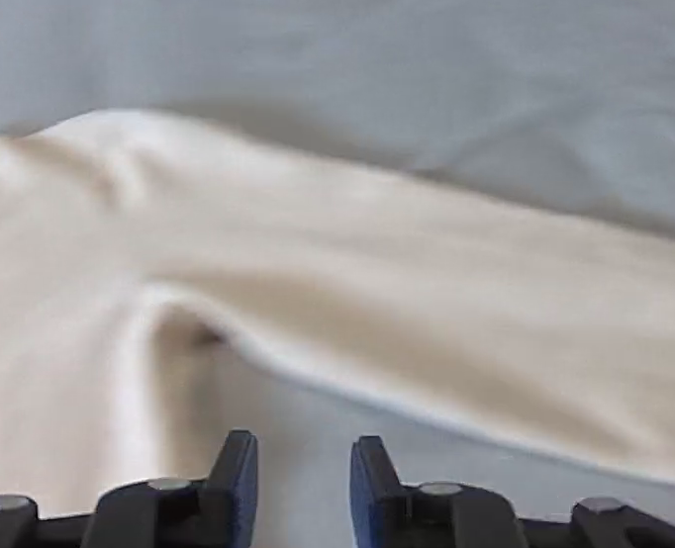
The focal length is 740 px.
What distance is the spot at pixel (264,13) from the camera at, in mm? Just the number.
500
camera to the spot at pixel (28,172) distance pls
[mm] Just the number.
457
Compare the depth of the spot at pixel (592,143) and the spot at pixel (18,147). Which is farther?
spot at pixel (18,147)
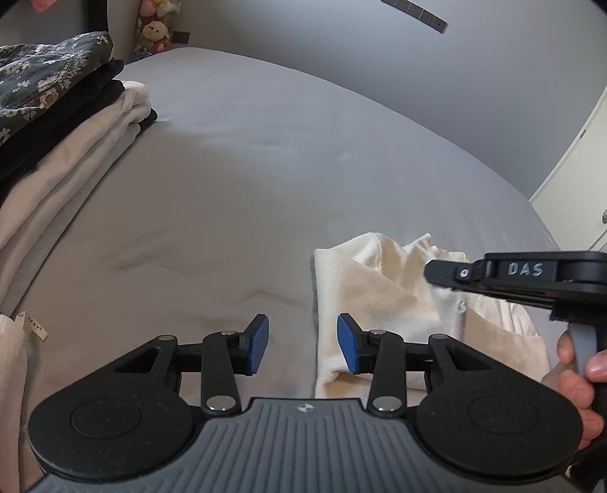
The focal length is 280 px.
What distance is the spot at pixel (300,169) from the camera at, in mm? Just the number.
423
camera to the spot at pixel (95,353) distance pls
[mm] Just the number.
170
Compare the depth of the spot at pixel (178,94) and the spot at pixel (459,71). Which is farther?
spot at pixel (459,71)
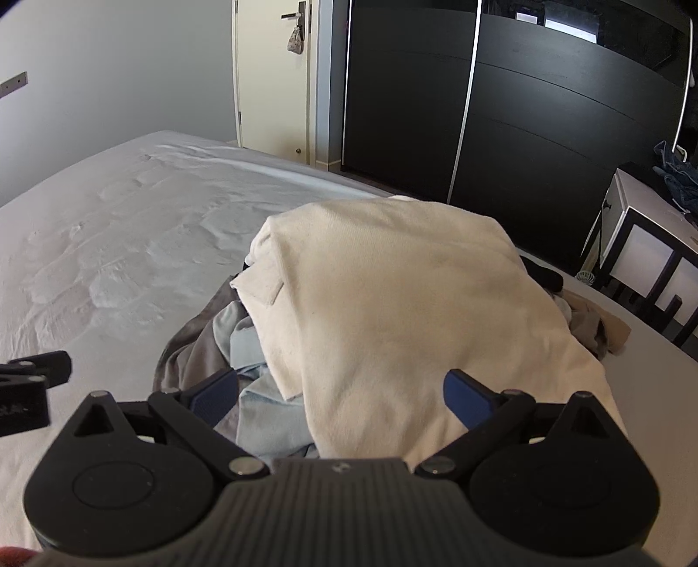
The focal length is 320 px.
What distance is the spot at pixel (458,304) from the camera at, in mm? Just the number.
234
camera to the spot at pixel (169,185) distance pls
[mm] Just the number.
649
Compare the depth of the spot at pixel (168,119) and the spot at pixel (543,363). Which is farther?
spot at pixel (168,119)
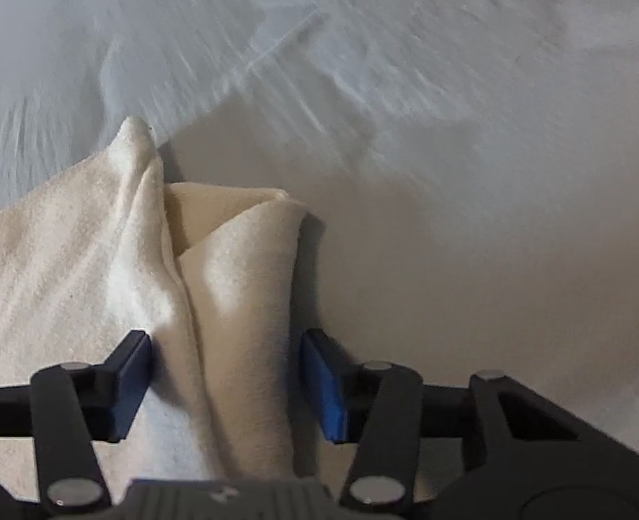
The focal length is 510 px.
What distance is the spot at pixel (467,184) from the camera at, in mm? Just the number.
170
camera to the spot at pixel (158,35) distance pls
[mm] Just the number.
308
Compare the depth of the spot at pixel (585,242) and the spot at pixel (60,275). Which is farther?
spot at pixel (60,275)
